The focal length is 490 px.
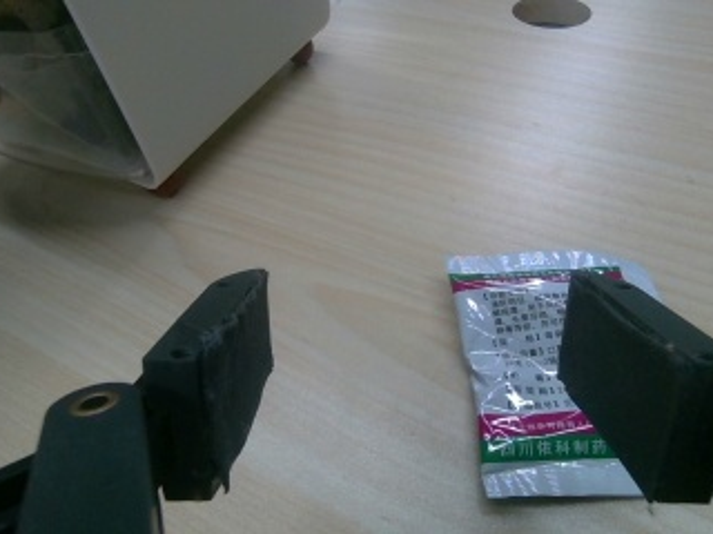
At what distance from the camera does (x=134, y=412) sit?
6.2 centimetres

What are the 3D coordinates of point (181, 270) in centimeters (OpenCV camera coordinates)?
(-6.8, 0.1, 19.2)

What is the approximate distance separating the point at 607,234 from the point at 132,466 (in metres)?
0.184

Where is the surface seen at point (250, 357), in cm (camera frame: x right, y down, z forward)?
(-1.9, 1.6, 8.7)

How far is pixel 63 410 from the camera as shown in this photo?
0.063 meters

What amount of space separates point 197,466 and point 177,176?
0.577ft

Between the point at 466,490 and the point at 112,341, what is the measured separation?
0.129 metres

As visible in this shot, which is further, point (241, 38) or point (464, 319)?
point (241, 38)

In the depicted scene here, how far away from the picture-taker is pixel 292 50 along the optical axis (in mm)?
255

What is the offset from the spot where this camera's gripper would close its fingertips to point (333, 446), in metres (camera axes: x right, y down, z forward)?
(-0.019, 0.047, 0.032)

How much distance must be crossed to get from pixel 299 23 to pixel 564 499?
0.243 metres

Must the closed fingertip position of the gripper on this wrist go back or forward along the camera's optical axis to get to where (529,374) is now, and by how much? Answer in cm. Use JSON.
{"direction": "forward", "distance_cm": 3.3}

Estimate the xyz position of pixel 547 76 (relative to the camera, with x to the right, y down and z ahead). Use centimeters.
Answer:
(10.4, -10.4, 25.9)

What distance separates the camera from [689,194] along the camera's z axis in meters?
0.196

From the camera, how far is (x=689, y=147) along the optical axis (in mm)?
214

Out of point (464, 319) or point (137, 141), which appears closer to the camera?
point (464, 319)

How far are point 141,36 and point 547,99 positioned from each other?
0.621 feet

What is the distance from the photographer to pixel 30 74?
0.163m

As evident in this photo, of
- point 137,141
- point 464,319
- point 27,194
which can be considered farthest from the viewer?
point 27,194

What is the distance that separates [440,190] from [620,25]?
188mm

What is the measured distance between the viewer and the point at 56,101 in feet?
0.560

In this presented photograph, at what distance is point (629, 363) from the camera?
7.6 centimetres

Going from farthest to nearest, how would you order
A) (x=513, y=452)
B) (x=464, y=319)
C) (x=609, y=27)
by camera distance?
(x=609, y=27), (x=464, y=319), (x=513, y=452)

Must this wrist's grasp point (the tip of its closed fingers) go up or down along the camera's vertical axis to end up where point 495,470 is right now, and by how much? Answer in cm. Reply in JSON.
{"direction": "down", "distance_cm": 4.8}

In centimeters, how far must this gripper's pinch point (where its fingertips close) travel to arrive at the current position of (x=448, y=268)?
5.9

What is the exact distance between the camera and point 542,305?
155 millimetres

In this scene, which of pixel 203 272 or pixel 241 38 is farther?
pixel 241 38
